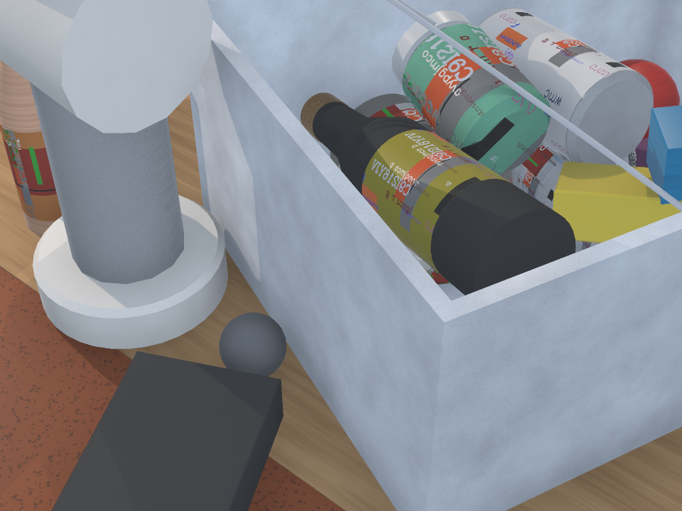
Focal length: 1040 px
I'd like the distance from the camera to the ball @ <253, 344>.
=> About 59.4 centimeters.
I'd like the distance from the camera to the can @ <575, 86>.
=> About 61.1 centimeters.
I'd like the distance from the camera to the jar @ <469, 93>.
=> About 58.3 centimeters.
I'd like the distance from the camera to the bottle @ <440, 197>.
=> About 52.4 centimeters.
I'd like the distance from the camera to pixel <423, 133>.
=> About 57.9 centimeters.
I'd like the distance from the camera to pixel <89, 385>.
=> About 61.8 centimeters.
